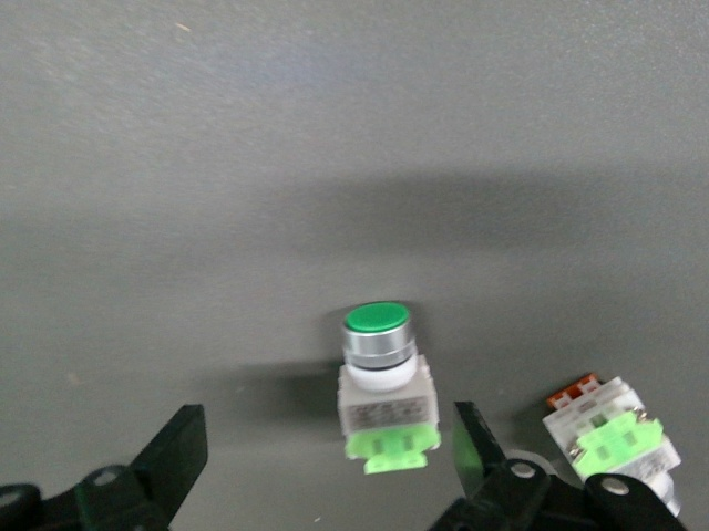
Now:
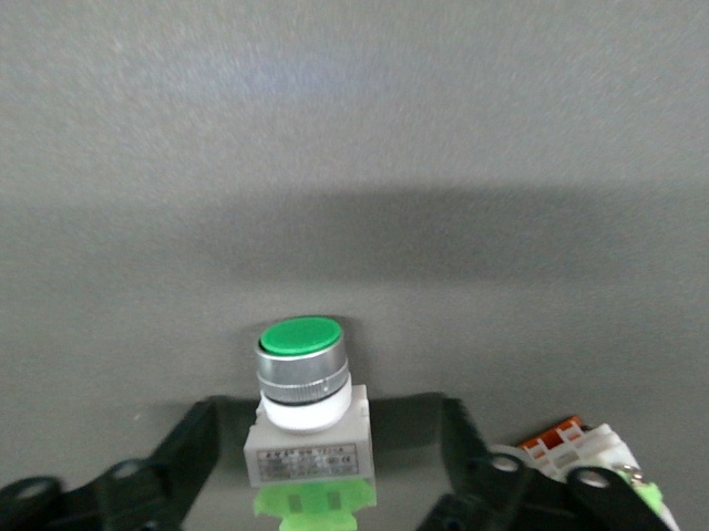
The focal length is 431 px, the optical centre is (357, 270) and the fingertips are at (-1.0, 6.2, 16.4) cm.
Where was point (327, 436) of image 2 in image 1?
[401, 393]
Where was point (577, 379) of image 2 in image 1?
[593, 343]
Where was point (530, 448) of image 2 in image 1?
[556, 400]
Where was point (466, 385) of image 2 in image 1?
[504, 350]
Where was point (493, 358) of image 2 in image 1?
[524, 329]
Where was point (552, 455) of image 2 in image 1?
[575, 404]
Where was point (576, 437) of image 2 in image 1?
[594, 389]
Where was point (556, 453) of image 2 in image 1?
[578, 402]
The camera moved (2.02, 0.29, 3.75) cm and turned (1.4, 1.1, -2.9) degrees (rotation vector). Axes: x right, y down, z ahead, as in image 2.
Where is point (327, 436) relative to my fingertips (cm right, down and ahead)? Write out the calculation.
In image 1: (401, 393)
Lens distortion: small
Corrected for the turn = (401, 393) rotated by (-1.4, -1.1, 2.9) degrees = (386, 406)
Shift in x = 386 - 327 = 59 px
Pixels from centre = 386 - 357 = 29 px
Depth = (focal length * move right - pixels from centre * move ahead) / shift = (431 * 2.02 - 29 * 3.75) / 59 = (870.62 - 108.75) / 59 = 761.87 / 59 = 12.9 cm
Right of the camera = (x - centre x) * depth / focal length = (327 - 357) * 12.9 / 431 = -0.9 cm
Down from the camera = (y - centre y) * depth / focal length = (436 - 270) * 12.9 / 431 = 5.0 cm
Offset = (right, down, depth) - fingertips = (-0.9, 5.0, 12.9) - (-1.0, 6.2, 16.4) = (0.1, -1.2, -3.5) cm
If I closed now, would that point be between the fingertips? maybe
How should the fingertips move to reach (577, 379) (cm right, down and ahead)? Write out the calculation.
In image 1: (593, 343)
Lens distortion: small, but the parallax is too slight for a reliable depth
Depth: about 15.0 cm
Right of the camera = (x - centre x) * depth / focal length = (577 - 357) * 15.0 / 431 = 7.7 cm
Down from the camera = (y - centre y) * depth / focal length = (379 - 270) * 15.0 / 431 = 3.8 cm
Offset = (right, down, depth) - fingertips = (7.7, 3.8, 15.0) - (-1.0, 6.2, 16.4) = (8.7, -2.4, -1.4) cm
If I closed now, would that point be between the fingertips? no
